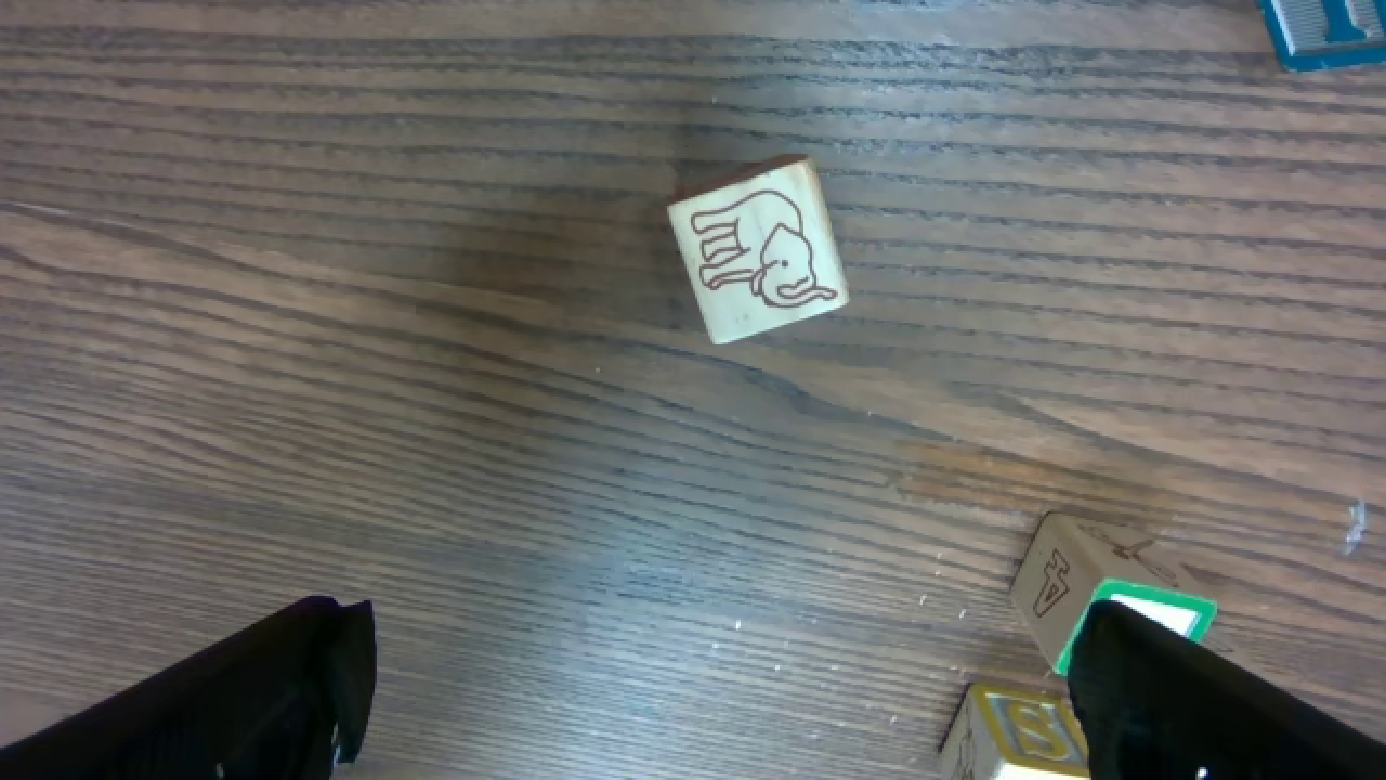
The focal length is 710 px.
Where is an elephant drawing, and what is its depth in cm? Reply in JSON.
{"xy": [754, 254], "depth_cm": 13.9}
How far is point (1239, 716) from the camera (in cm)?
6.5
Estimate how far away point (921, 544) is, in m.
0.196
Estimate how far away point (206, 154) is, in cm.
16.5
